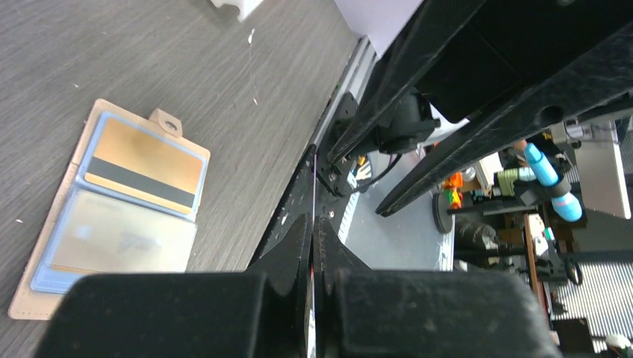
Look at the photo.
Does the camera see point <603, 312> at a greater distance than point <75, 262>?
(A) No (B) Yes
(B)
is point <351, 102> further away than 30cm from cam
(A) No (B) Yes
(B)
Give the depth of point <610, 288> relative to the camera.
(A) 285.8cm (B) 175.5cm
(A)
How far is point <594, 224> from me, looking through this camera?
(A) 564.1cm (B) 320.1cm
(B)
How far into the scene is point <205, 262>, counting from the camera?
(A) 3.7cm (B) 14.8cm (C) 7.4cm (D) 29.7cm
(D)
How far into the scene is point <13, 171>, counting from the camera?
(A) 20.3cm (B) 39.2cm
(A)
